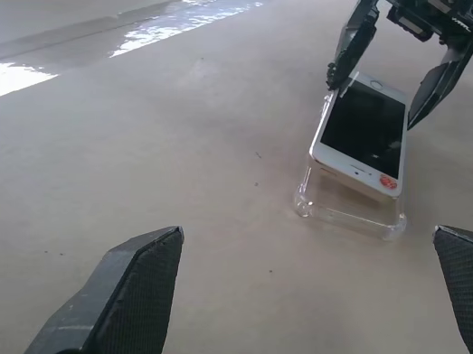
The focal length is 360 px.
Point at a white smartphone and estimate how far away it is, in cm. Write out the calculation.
Location: (359, 144)
Opposite edges: (321, 119), (404, 148)
Size in the image = √((404 − 321)² + (148 − 119)²) = 88 px
True size ≈ 5.5 cm
Depth = focal length × true size ÷ size in the image = 360 × 5.5 ÷ 88 = 22.5 cm
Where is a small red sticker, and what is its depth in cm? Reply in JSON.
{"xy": [387, 181], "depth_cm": 19.6}
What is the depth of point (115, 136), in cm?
19.9
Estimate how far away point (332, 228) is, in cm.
18.3
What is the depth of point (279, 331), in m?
0.137
